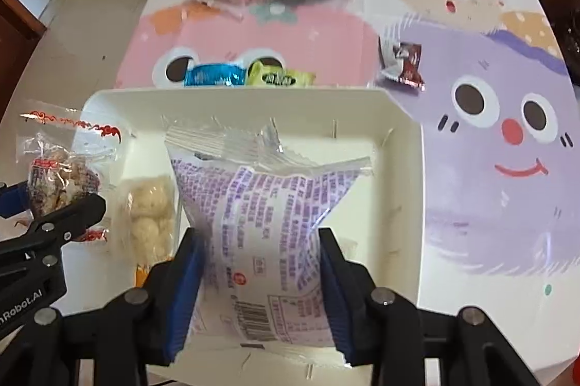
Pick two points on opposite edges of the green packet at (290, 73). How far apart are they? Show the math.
Actual span: about 7.4 cm
Opposite edges: (248, 72), (315, 75)
Apparent span = sqrt((315 - 248)^2 + (75 - 72)^2) = 67 px
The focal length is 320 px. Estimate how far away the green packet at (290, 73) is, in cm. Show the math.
Distance from the camera = focal length * actual span / apparent span = 320 * 7.4 / 67 = 35.3 cm
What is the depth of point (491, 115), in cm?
28.3
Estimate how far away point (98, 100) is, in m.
0.292
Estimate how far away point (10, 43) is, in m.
1.511
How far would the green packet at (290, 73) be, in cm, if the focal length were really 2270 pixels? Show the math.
Distance from the camera = focal length * actual span / apparent span = 2270 * 7.4 / 67 = 250.7 cm
